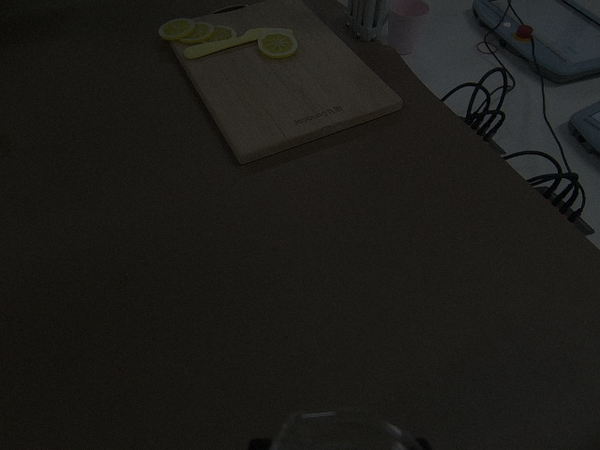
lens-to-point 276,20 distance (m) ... 0.702
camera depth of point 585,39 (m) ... 0.850
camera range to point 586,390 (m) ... 0.377
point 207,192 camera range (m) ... 0.505
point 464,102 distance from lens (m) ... 0.764
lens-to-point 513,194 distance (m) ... 0.509
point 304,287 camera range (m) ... 0.433
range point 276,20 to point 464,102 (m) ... 0.354
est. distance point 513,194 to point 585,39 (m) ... 0.568
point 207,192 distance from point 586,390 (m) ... 0.422
